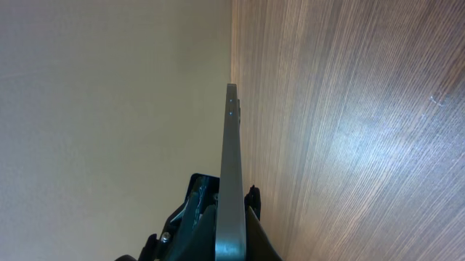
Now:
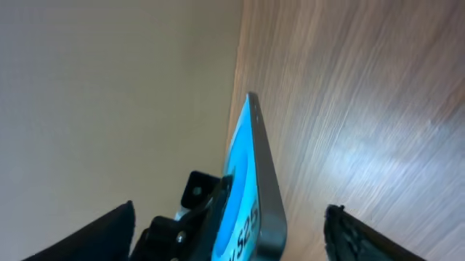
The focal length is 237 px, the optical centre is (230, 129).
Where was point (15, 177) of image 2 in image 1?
[28, 193]
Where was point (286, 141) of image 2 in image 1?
[289, 130]
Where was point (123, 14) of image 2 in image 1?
[110, 21]
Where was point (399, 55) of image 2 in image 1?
[393, 30]
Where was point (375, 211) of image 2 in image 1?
[385, 191]
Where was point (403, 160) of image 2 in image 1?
[409, 138]
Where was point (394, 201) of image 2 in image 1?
[404, 180]
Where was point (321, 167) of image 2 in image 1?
[326, 152]
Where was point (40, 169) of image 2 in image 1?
[50, 182]
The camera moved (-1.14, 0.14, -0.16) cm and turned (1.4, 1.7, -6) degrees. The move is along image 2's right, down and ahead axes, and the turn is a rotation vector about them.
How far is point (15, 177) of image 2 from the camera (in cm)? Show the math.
Same point in image 1: (28, 193)
Lens distortion: small
With the camera's turn undone = (28, 193) rotated by (-1.4, -1.7, 6) degrees = (8, 178)
Disparity in x = 8 - 15 = -7 px, too small to triangulate
Depth by eye: about 38.9 cm
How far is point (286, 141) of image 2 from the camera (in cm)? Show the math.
Same point in image 1: (289, 130)
Lens distortion: small
With the camera's turn undone = (289, 130) rotated by (-1.4, -1.7, 6) degrees = (281, 142)
Disparity in x = 281 - 286 = -5 px, too small to triangulate
Depth by eye: about 50.1 cm
